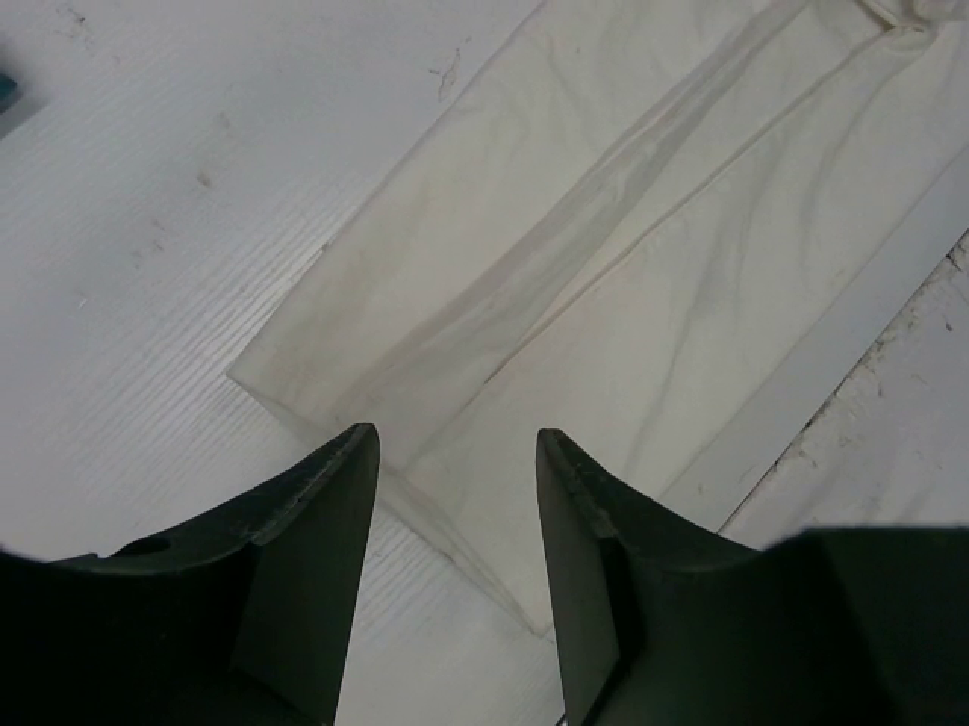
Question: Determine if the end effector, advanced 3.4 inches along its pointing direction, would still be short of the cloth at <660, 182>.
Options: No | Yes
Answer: Yes

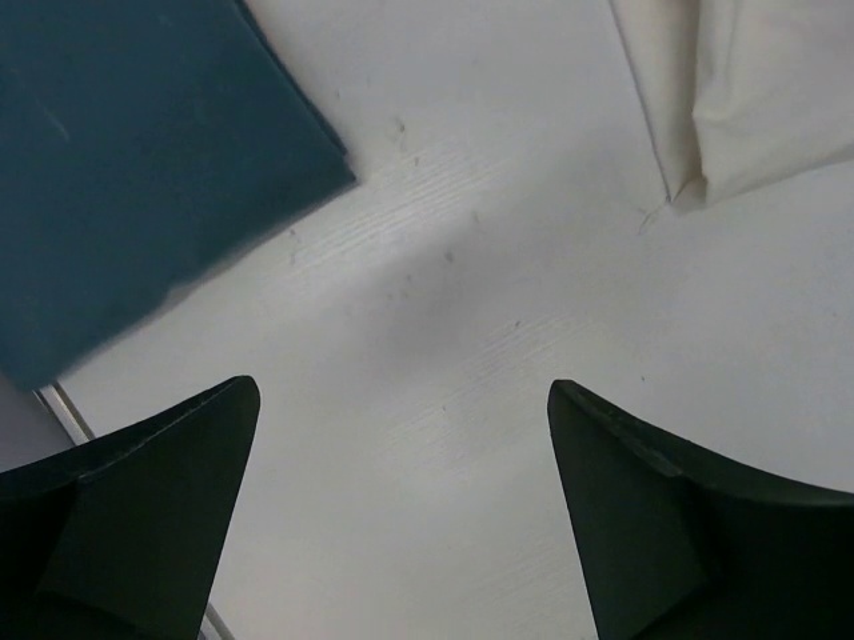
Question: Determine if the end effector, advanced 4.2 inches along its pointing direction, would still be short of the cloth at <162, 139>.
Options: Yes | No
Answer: Yes

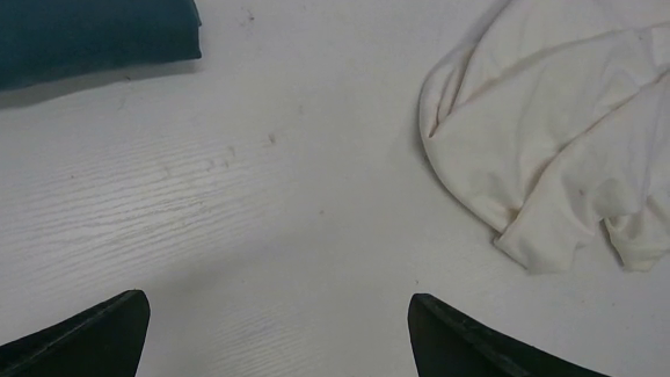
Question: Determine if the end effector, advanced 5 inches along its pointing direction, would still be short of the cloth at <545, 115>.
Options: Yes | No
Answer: Yes

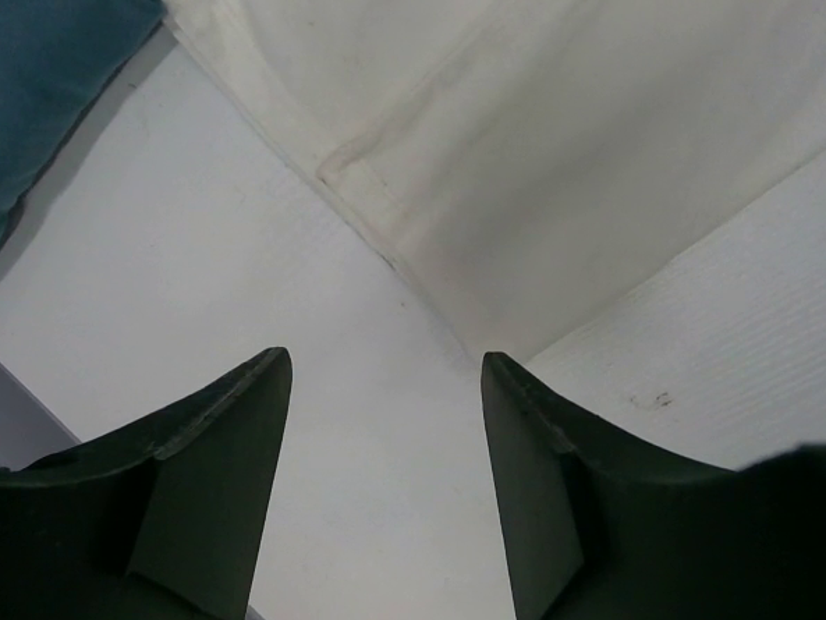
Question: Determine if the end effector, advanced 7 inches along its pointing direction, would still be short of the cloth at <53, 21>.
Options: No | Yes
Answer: No

